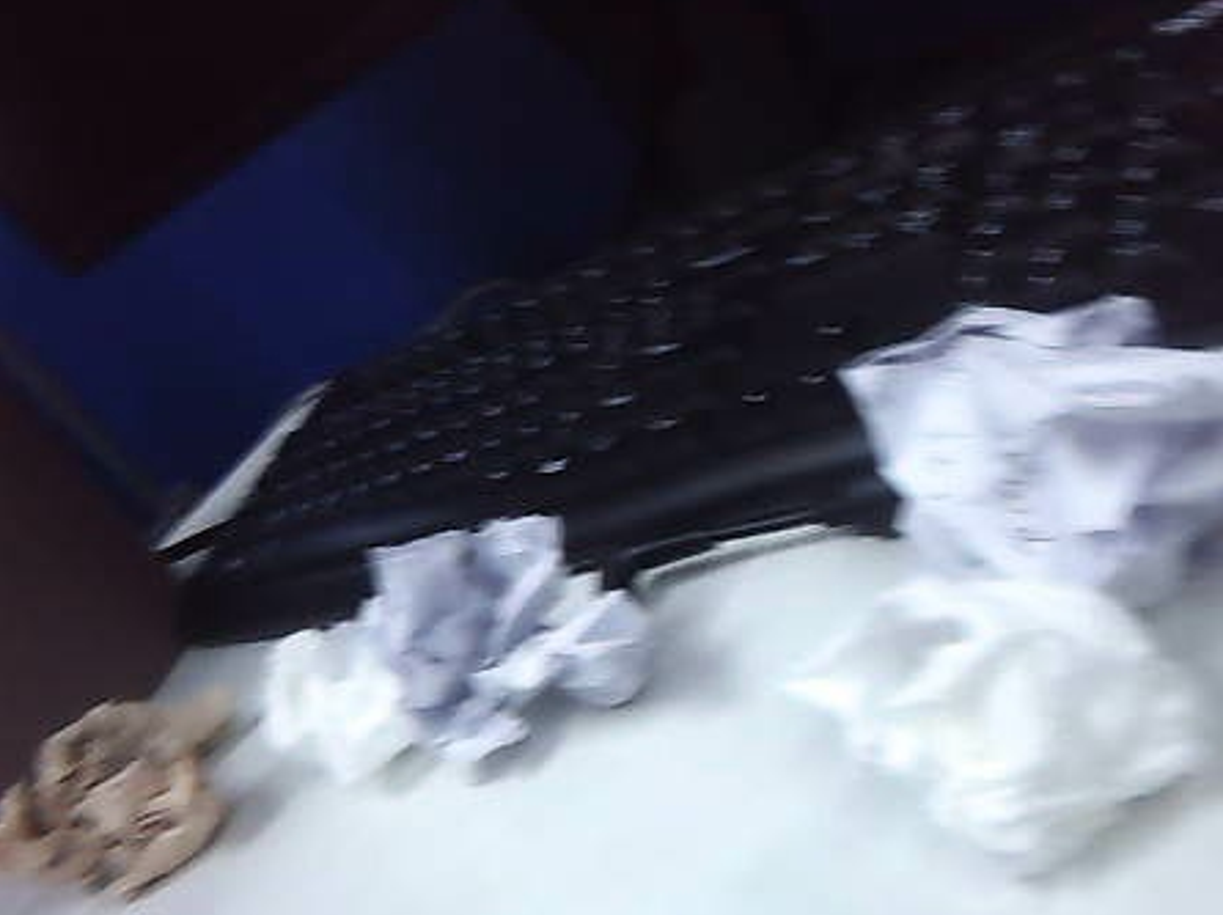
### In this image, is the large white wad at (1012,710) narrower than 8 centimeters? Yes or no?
Yes

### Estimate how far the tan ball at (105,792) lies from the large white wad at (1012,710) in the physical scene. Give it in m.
Around 0.287 meters

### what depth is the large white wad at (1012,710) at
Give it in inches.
Around 7.1 inches

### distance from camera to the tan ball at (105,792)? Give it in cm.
Around 36.7 centimeters

